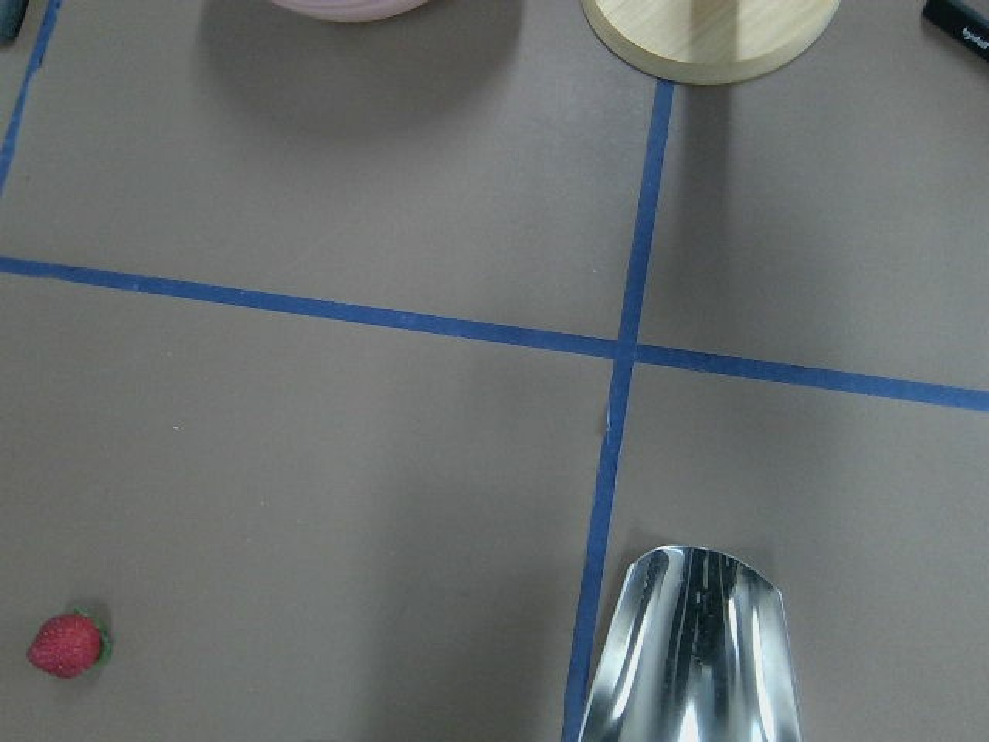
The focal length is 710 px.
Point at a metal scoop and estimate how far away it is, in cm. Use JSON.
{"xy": [696, 668], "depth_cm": 33.5}
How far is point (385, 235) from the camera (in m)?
0.411
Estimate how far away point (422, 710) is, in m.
0.361
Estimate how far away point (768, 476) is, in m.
0.361
